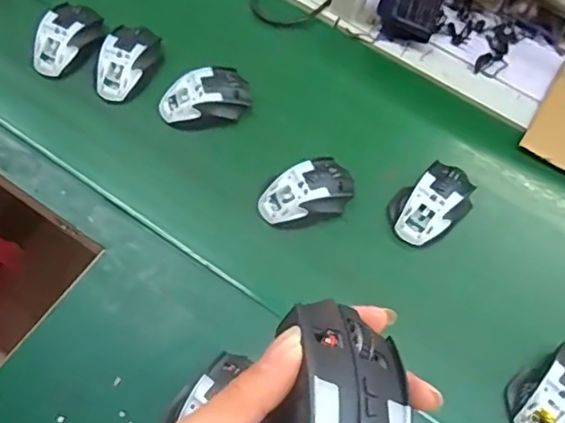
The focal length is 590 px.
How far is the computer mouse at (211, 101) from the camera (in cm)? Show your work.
Opposite edges: (157, 107), (251, 92)
True size ≈ 12.1 cm
Size in the image = √((251 − 157)² + (107 − 92)²) = 95 px
Distance = focal length × true size ÷ size in the image = 590 × 12.1 ÷ 95 = 75.1 cm
